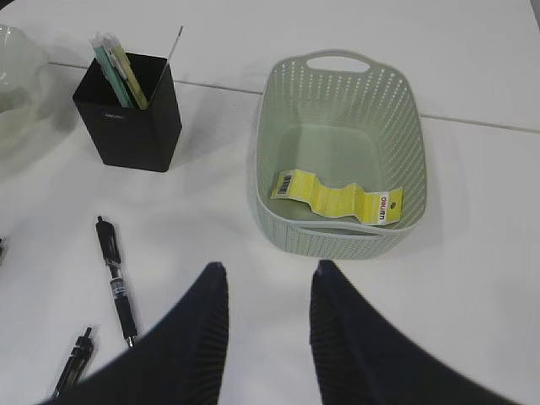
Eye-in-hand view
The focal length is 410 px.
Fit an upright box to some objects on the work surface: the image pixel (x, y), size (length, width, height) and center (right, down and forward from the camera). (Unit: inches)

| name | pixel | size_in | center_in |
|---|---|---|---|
| black pen holder | [146, 139] | [3.1, 3.1, 4.0] | [-5.6, -3.7, 17.4] |
| green plastic basket | [342, 127] | [8.9, 6.3, 3.5] | [2.7, -2.0, 16.9] |

